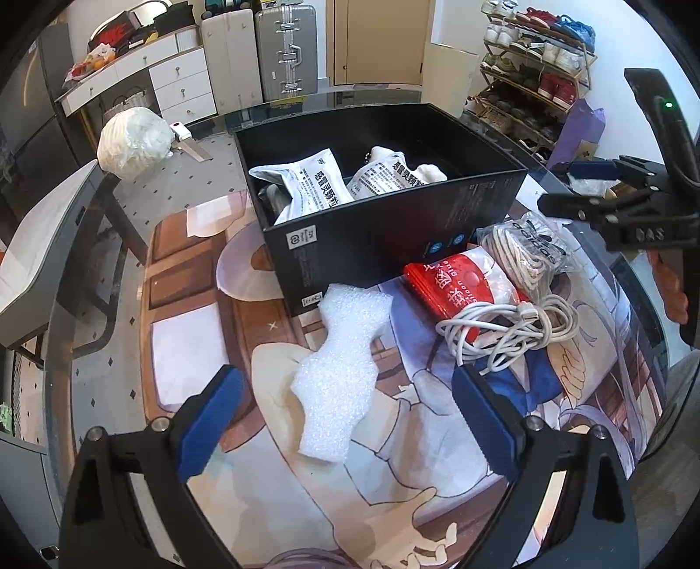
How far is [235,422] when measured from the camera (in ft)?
0.41

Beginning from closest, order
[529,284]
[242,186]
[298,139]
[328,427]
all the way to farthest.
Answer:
[328,427], [529,284], [298,139], [242,186]

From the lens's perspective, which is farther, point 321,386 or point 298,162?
point 298,162

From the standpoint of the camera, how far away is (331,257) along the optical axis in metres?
0.13

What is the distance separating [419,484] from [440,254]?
143 millimetres

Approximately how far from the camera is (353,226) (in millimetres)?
117

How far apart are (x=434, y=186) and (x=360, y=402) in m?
0.11

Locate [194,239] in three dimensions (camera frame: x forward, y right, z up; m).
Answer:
(0.192, -0.126, 0.042)

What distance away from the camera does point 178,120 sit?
112.4 centimetres

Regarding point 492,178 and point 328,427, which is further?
point 492,178

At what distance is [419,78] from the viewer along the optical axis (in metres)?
1.80

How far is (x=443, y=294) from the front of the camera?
0.15 m

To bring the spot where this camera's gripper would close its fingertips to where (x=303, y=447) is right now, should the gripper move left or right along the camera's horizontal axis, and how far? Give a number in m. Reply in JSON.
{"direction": "left", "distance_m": 0.019}

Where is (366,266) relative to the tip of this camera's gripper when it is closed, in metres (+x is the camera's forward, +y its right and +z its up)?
(0.017, 0.010, 0.048)

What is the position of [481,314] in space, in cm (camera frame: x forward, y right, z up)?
(13.5, 7.3, -1.3)

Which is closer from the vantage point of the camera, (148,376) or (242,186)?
(148,376)

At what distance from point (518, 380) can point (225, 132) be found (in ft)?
5.42

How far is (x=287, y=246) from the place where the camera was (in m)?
0.11

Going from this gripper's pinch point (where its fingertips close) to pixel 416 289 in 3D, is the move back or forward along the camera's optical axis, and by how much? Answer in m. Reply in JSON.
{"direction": "forward", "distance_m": 0.029}

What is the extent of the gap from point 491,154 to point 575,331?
0.14m

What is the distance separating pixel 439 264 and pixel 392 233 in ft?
0.14

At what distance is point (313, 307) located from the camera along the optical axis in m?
0.16

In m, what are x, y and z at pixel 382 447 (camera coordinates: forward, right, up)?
(0.120, 0.018, -0.080)

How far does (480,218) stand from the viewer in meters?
0.16

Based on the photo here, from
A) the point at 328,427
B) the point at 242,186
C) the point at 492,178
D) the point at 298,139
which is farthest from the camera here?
the point at 242,186

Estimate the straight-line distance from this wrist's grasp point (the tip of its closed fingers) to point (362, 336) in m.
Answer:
0.01

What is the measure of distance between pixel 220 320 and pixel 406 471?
13.9cm
